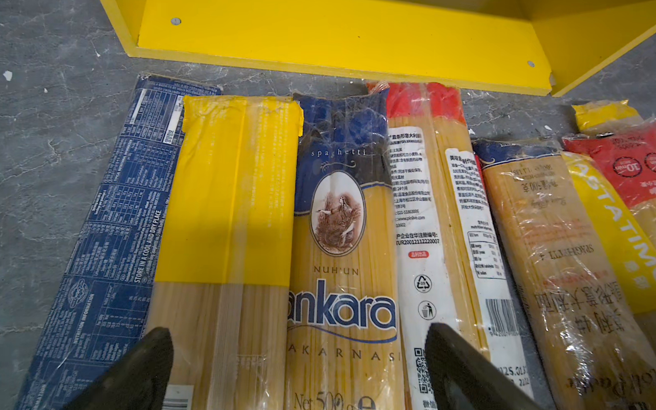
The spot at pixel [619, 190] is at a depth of twelve inches.
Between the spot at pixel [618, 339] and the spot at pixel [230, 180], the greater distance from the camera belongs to the spot at pixel [618, 339].
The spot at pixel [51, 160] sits eight inches from the camera.
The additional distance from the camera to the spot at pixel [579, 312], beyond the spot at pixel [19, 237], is three inches.
